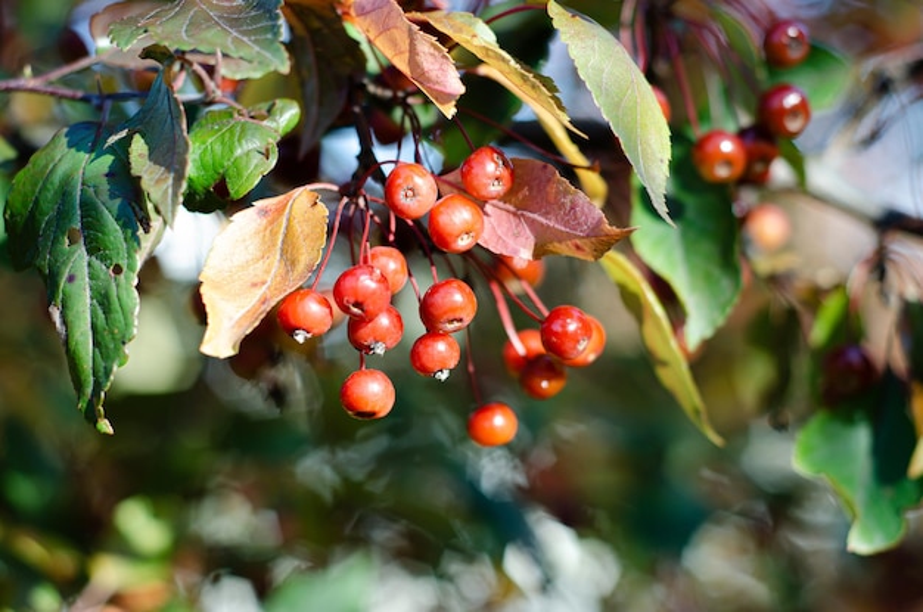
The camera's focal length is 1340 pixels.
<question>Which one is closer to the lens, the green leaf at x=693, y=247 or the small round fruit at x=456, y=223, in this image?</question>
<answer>the small round fruit</answer>
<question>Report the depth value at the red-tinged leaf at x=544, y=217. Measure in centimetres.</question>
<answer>roughly 22.2 centimetres</answer>
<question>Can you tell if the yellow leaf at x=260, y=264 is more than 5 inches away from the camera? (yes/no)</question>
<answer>yes</answer>
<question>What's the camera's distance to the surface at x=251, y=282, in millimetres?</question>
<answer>roughly 210 millimetres</answer>
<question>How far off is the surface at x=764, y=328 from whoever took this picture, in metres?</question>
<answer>roughly 0.358 metres</answer>
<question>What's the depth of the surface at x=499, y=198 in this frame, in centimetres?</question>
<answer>roughly 22.6 centimetres</answer>
